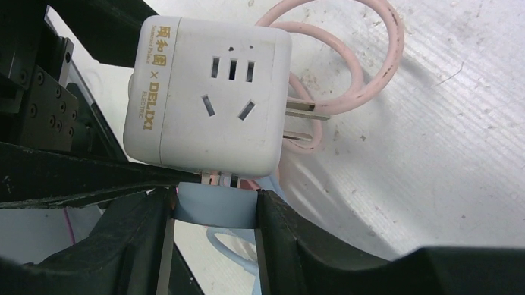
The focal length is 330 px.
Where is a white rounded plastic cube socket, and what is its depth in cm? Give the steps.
Pixel: (208, 84)
Opposite edges: (129, 87), (285, 105)
Apparent span = √((285 − 129)² + (105 − 87)²) = 157 px
Physical span ≈ 5.7 cm
Distance = focal length × physical span / apparent span = 330 × 5.7 / 157 = 12.0 cm
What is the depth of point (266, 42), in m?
0.119
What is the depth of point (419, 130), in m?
0.226
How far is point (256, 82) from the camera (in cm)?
11.7
